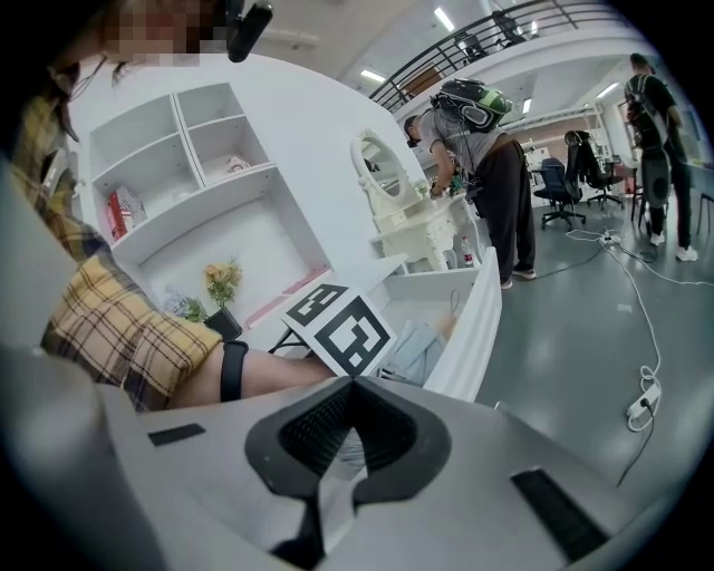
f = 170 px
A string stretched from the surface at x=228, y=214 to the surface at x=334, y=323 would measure thirty-three inches.
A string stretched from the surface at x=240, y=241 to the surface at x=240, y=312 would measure thirteen inches.
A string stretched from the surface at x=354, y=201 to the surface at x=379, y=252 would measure sixteen inches.
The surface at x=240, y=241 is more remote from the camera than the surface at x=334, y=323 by twenty-one inches.
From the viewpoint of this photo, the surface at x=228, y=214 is twenty-five inches away.
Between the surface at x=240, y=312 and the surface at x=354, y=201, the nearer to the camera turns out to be the surface at x=240, y=312.
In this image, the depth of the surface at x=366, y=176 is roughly forty-two inches.
